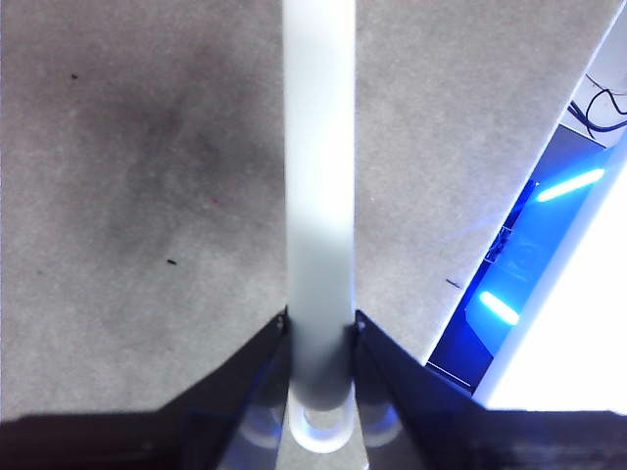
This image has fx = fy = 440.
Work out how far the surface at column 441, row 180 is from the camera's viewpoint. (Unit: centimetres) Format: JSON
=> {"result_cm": 24.3}
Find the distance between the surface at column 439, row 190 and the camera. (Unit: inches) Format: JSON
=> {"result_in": 9.6}
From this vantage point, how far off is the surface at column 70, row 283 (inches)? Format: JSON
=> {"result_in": 10.2}
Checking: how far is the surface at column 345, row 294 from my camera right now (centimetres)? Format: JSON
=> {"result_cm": 11.2}
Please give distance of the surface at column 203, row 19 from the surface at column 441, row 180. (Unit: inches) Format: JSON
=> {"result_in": 6.3}
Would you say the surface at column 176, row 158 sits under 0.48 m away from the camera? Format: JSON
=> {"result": true}
